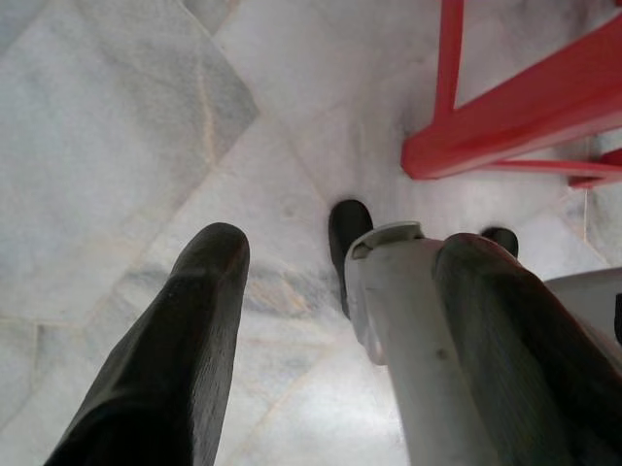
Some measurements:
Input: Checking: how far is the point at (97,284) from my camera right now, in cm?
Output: About 64.6 cm.
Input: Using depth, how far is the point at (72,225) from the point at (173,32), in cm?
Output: About 35.6 cm.
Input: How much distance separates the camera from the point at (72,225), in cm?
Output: About 63.5 cm.
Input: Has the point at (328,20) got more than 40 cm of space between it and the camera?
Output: Yes.
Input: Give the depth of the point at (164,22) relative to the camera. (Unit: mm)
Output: About 615 mm.
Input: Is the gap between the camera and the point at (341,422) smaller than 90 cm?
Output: Yes.
